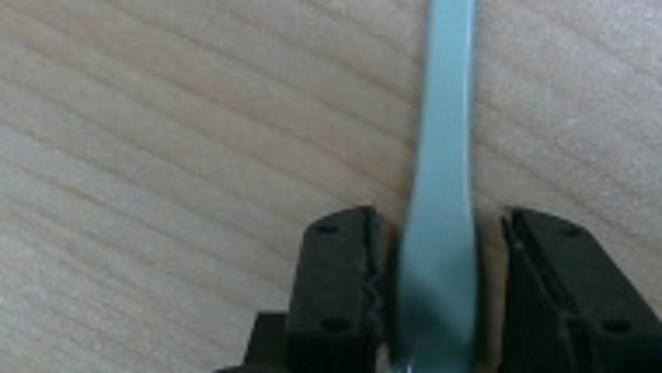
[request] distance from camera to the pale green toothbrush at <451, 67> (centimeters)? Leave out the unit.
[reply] 10.1
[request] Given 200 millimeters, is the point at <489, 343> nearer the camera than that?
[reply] Yep.
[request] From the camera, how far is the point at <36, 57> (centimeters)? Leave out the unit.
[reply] 10.9
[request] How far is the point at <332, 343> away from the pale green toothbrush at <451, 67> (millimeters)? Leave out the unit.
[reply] 47
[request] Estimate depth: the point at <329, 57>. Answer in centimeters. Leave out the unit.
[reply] 10.5
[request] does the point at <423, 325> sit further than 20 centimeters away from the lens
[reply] Nope.
